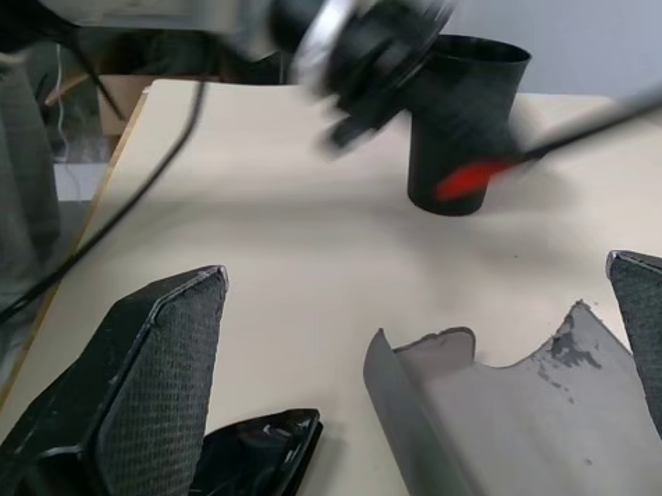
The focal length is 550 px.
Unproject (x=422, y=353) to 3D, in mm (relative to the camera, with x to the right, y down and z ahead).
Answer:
(42, 49, 251)

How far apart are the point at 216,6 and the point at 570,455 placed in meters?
0.261

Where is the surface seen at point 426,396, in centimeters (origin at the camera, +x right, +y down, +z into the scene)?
(4.4, 6.9, 25.1)

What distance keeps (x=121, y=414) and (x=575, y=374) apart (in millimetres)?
247

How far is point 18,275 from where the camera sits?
0.864 m

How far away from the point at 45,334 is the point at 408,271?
0.202 m

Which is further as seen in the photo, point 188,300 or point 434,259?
point 434,259

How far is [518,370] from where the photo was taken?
27.1cm

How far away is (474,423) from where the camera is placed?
0.789ft

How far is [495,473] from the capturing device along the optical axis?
0.219 metres

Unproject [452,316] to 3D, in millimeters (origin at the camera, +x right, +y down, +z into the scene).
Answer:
(69, 38, 305)

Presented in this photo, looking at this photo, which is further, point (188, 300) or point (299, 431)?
point (299, 431)

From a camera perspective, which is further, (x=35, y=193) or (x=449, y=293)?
(x=35, y=193)

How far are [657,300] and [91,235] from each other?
1.114 feet

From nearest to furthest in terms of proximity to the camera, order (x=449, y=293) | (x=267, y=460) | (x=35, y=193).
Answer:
(x=267, y=460)
(x=449, y=293)
(x=35, y=193)

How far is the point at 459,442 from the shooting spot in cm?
23.1

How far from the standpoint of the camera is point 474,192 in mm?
407

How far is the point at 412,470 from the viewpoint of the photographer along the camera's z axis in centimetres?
20.9

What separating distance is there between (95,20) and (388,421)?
0.228m

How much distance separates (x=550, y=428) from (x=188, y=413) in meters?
0.207

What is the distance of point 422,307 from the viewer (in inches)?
12.18

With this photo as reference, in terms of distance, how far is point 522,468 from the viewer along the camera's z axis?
22.2 centimetres

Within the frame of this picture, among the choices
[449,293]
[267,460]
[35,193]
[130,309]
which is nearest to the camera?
[130,309]
